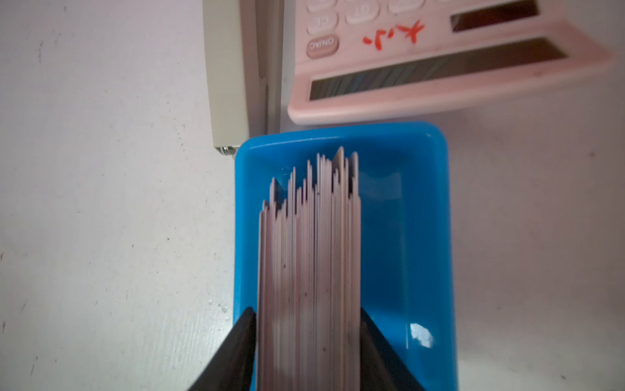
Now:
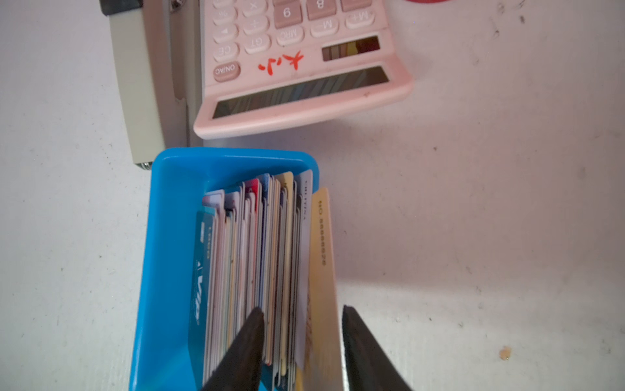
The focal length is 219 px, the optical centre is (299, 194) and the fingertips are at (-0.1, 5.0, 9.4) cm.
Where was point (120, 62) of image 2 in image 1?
[211, 34]
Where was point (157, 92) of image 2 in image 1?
[246, 69]
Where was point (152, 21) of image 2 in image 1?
out of view
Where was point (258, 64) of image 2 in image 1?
[363, 36]
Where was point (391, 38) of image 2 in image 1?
[555, 0]
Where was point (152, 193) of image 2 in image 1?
[239, 182]
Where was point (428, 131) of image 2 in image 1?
[585, 131]
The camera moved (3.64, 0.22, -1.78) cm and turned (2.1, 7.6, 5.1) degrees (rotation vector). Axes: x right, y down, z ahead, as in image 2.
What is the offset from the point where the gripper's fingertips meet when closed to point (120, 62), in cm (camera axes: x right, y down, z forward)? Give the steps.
In image 1: (211, 34)
Lens distortion: small
Corrected for the turn = (211, 34) rotated by (-2.1, -7.6, -5.1) degrees = (163, 46)
Shift in x = 163 − 120 = 43 px
Pixels from centre = 163 − 299 = -136 px
Depth = (focal length × move right − pixels from centre × move ahead) ÷ shift = (219 × 3.64 − (-136) × (-1.78)) ÷ 43 = (797.16 − 242.08) ÷ 43 = 555.08 ÷ 43 = 12.9 cm
Right of the camera ≈ -10.5 cm
Down from the camera ≈ -7.4 cm
From the fingertips = (right, down, depth) − fingertips = (-10.5, -7.4, 12.9) − (-0.1, 5.0, 9.4) = (-10.4, -12.4, 3.5) cm
Between the fingers? no
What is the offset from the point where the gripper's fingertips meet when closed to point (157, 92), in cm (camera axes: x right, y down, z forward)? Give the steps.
In image 1: (246, 69)
Lens distortion: small
Corrected for the turn = (246, 69) rotated by (-2.1, -7.6, -5.1) degrees = (204, 81)
Shift in x = 204 − 157 = 47 px
Pixels from centre = 204 − 299 = -95 px
Depth = (focal length × move right − pixels from centre × move ahead) ÷ shift = (219 × 3.64 − (-95) × (-1.78)) ÷ 47 = (797.16 − 169.1) ÷ 47 = 628.06 ÷ 47 = 13.4 cm
Right of the camera ≈ -8.7 cm
Down from the camera ≈ -5.9 cm
From the fingertips = (right, down, depth) − fingertips = (-8.7, -5.9, 13.4) − (-0.1, 5.0, 9.4) = (-8.6, -10.9, 4.0) cm
Between the fingers? no
